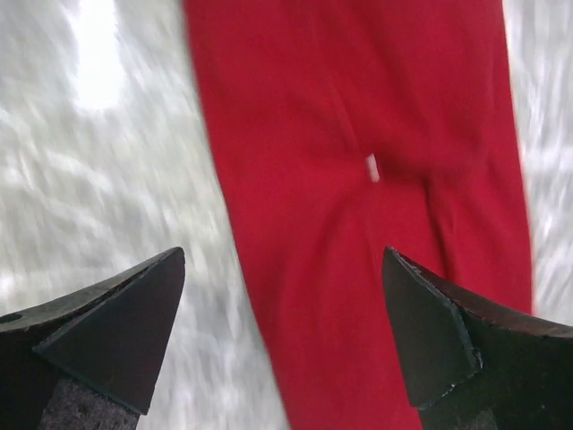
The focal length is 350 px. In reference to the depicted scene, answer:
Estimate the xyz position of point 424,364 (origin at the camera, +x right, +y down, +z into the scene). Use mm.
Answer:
(37, 43, 100)

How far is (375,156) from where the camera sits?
267 mm

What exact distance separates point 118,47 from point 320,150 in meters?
0.147

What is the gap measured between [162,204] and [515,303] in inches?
13.01

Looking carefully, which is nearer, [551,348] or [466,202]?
[551,348]

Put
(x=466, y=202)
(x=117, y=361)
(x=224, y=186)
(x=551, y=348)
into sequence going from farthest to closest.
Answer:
1. (x=466, y=202)
2. (x=224, y=186)
3. (x=117, y=361)
4. (x=551, y=348)

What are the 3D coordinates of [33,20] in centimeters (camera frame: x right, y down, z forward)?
(-15.5, -11.5, 20.8)

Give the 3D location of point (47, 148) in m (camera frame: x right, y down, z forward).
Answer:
(-0.156, -0.041, 0.220)

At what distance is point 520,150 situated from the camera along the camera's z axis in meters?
0.315

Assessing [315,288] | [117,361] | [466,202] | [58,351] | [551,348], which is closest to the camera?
[551,348]

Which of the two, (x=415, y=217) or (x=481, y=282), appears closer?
(x=415, y=217)

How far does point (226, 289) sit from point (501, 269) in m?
0.250

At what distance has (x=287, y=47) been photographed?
0.779 ft

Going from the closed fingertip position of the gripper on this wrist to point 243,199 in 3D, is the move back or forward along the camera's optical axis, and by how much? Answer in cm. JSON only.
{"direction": "forward", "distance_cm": 10.5}

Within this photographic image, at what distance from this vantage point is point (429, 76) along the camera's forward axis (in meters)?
0.267

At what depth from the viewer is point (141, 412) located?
110 mm

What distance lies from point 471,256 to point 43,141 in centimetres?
33.8

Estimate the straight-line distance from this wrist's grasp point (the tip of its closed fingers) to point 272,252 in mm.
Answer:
117

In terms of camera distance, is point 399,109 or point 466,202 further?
point 466,202

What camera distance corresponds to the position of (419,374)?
10.4cm

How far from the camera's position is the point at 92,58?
218mm

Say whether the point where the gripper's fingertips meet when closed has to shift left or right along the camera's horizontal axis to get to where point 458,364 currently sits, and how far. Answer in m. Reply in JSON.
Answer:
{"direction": "right", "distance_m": 0.043}

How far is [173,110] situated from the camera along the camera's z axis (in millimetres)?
236

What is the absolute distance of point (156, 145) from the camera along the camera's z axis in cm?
23.7

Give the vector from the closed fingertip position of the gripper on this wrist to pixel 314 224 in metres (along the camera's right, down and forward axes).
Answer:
(0.021, -0.010, 0.118)

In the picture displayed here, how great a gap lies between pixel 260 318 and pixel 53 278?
147mm

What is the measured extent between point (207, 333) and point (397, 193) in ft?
0.609
